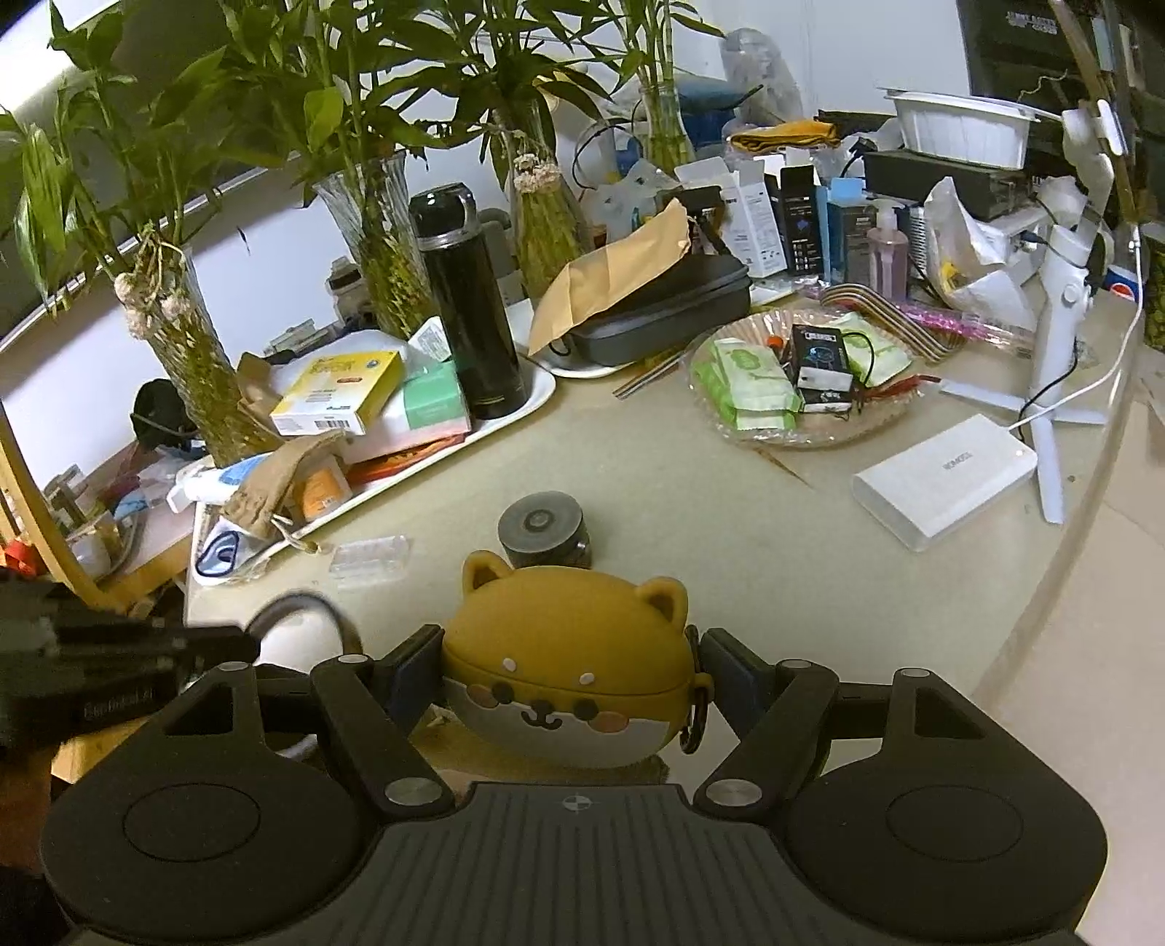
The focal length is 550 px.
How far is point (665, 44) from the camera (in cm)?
57.6
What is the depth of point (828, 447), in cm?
41.4
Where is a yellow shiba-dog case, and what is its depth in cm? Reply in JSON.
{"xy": [569, 656], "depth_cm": 10.7}
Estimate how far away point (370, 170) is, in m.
0.47
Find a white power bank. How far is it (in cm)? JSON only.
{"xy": [947, 481], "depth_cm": 32.6}
